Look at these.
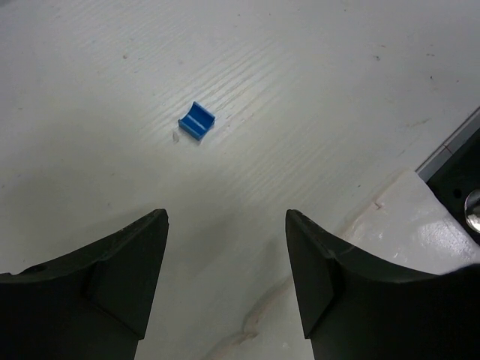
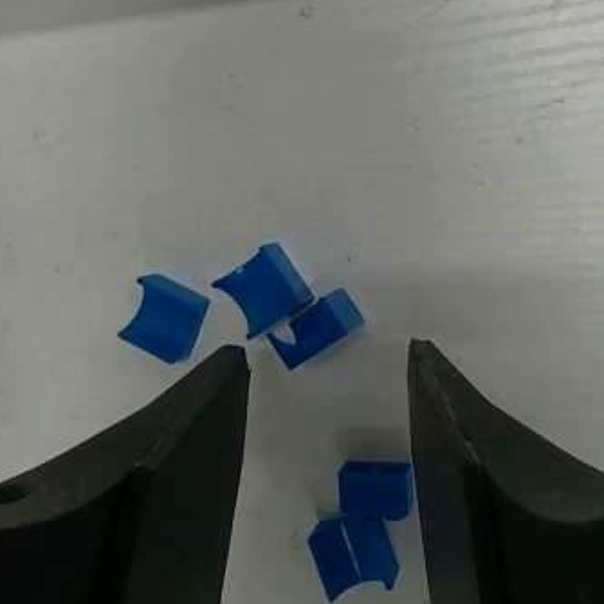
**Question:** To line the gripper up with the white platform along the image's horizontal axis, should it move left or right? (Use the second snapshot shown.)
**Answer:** right

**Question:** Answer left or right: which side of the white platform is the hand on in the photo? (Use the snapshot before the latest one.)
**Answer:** left

